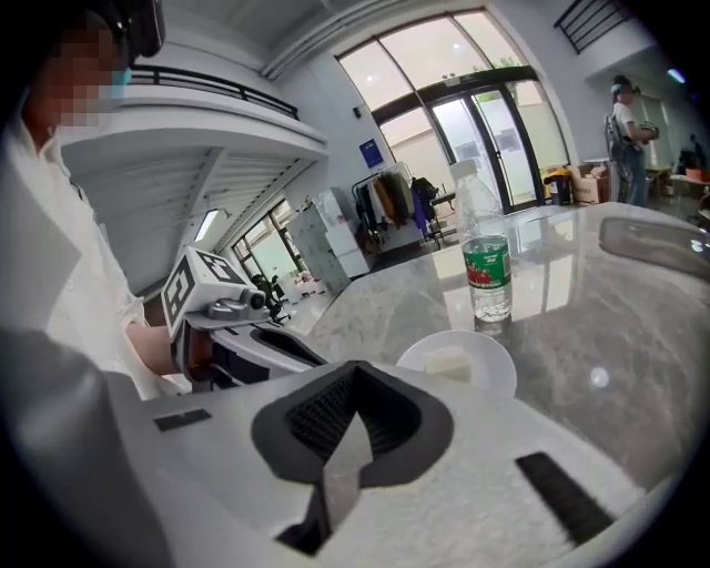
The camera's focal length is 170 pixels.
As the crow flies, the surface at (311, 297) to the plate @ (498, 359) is thirteen feet.
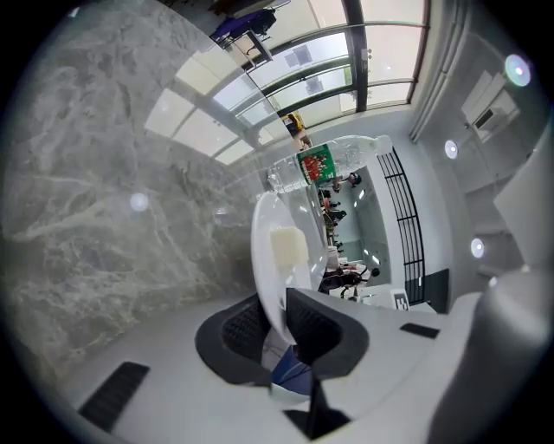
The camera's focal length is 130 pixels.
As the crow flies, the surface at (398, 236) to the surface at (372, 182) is six feet.
